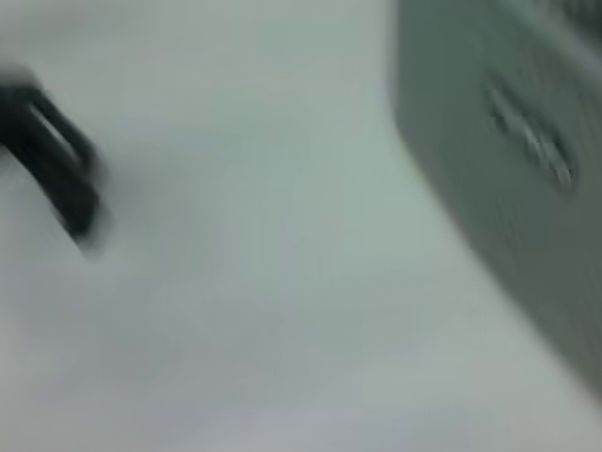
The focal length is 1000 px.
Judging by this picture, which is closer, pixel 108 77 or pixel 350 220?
pixel 350 220

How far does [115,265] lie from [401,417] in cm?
16.5

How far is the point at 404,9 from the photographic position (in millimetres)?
477

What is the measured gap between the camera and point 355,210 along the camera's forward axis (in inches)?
20.57

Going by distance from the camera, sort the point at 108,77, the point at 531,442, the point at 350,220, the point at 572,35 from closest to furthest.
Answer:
the point at 572,35 < the point at 531,442 < the point at 350,220 < the point at 108,77

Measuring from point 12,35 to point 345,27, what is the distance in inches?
8.72

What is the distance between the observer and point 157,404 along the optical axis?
1.436 ft

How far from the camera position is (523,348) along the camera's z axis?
45.1 centimetres

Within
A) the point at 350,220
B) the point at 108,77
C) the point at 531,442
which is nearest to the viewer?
the point at 531,442

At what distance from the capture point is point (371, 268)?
49.1cm

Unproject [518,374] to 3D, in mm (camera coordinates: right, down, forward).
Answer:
(93, 64, 441)

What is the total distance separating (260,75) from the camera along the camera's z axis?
0.61m

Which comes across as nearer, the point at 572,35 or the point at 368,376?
the point at 572,35

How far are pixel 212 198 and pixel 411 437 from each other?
0.587 ft

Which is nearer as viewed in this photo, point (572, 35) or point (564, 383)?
point (572, 35)

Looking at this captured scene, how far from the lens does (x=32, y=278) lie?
0.50 m

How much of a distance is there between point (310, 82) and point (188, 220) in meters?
0.14

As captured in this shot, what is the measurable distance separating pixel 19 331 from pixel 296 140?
188 mm

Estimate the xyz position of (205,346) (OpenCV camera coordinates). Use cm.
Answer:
(-4.4, 5.5, 46.0)

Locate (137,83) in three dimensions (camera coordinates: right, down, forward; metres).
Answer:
(-0.101, -0.088, 0.616)

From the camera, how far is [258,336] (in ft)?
1.52

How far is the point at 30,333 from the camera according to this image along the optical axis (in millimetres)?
472
